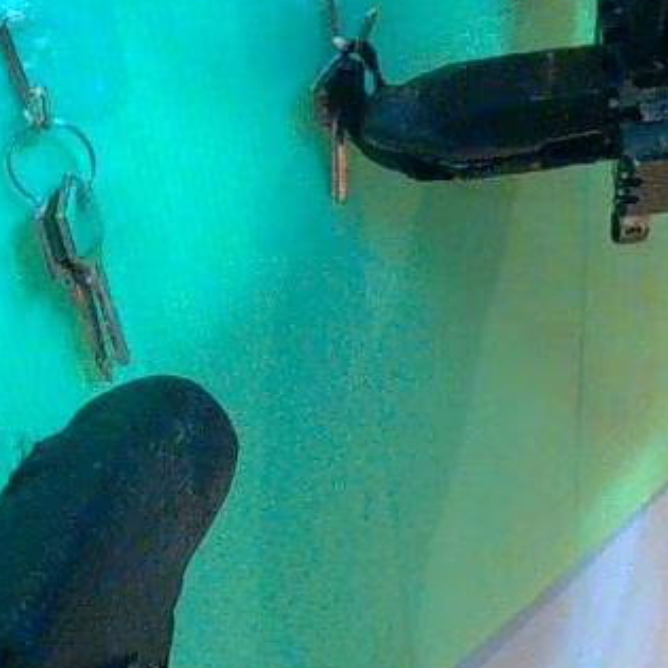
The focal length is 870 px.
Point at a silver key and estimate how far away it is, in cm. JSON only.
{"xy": [71, 215], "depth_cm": 19.7}
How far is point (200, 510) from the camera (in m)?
0.094
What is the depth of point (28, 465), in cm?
7.7
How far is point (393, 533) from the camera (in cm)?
33.3
